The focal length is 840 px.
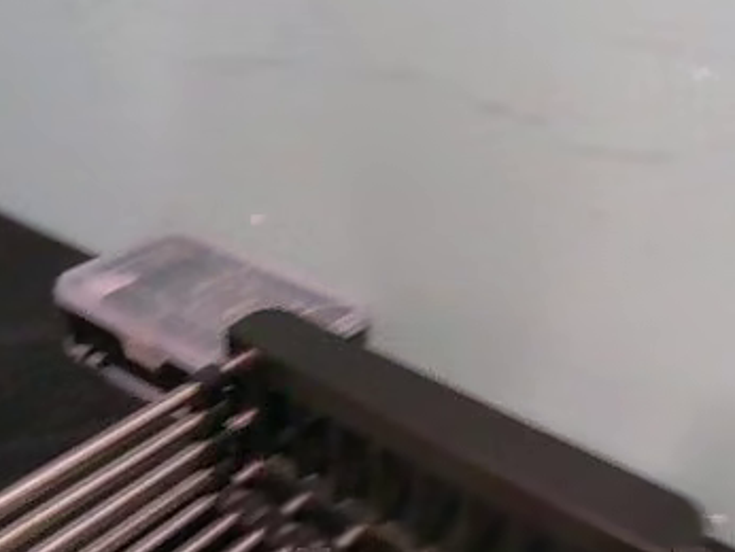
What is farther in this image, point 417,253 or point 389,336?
point 389,336

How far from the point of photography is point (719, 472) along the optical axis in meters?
0.356

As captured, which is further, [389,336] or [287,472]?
[389,336]

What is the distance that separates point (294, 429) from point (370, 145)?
145 mm

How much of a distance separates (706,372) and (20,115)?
0.507 meters

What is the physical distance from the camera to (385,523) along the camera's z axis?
35.8 cm

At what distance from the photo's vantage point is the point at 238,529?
1.219 ft

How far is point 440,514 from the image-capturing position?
33.0 centimetres

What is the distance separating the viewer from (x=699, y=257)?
0.324 metres

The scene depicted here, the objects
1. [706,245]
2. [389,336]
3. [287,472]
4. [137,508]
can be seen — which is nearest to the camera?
[706,245]

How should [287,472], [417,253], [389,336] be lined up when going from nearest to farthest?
[287,472]
[417,253]
[389,336]

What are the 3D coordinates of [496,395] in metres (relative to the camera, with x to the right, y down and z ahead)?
(0.067, 0.063, 0.430)

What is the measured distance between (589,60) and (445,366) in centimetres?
18.6

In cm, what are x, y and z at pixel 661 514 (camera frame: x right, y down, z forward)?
(9.8, 8.0, 26.7)

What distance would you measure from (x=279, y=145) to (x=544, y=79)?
0.173 m

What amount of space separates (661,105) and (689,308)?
85mm

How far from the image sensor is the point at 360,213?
0.445 meters

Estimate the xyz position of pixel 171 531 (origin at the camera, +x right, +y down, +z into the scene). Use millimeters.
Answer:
(-84, 111, 368)

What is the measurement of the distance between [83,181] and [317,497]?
333 mm

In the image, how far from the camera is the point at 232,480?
0.389m

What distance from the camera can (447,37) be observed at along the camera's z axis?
14.47 inches

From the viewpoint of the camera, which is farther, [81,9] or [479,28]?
[81,9]

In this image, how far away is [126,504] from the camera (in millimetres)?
343
